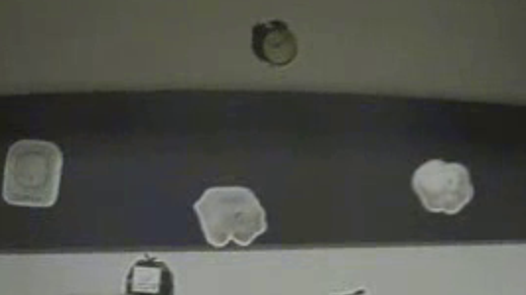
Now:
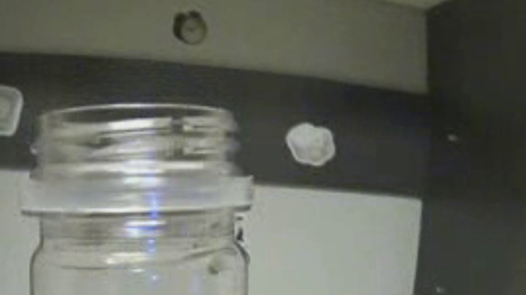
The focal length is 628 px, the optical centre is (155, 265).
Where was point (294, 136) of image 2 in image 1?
[422, 178]
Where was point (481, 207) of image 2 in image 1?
out of view
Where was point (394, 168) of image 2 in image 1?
out of view
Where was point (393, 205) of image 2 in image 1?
out of view
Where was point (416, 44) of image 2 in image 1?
out of view
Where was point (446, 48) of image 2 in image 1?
out of view
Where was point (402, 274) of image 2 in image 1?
out of view
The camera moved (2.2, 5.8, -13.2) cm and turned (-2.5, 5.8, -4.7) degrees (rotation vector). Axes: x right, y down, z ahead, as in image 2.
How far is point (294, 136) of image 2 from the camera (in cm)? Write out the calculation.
Match in image 1: (422, 178)
Lens distortion: too large to triangulate
Depth by eye ~ 54.1 cm
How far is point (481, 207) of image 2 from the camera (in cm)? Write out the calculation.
Match in image 1: out of view, so can't triangulate
Depth by eye ~ 46.5 cm
